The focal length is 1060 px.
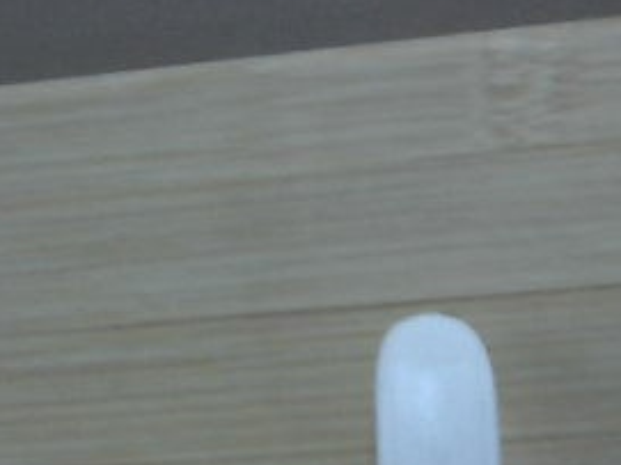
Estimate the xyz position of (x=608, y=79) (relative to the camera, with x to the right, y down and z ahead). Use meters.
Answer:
(0.047, -0.024, 0.163)

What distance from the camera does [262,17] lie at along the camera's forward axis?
186 millimetres

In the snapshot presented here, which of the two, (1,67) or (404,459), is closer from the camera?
(404,459)

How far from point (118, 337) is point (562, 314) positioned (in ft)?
0.23

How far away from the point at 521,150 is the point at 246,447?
65 millimetres

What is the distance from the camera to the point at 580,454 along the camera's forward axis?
168 millimetres

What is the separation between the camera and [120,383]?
0.580 feet

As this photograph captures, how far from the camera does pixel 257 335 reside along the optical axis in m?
0.17

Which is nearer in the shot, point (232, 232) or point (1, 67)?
point (232, 232)

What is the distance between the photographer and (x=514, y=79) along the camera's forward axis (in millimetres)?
165

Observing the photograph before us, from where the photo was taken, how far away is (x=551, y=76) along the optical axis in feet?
0.54

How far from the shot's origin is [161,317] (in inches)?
6.90

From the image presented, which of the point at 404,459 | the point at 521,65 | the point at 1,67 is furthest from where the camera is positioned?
the point at 1,67

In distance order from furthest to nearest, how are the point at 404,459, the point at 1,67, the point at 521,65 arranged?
the point at 1,67 > the point at 521,65 > the point at 404,459

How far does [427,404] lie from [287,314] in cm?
4.9

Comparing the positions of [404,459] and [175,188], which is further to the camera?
[175,188]

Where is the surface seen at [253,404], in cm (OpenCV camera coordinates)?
(-0.9, 2.7, 17.4)

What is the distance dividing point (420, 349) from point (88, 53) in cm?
9.4

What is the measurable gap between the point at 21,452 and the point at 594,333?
9.5 cm

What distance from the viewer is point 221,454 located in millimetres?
175

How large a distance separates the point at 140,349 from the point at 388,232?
0.04m

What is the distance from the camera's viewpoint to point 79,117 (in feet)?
0.58

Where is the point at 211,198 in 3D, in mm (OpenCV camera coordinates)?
(-16, -6, 173)
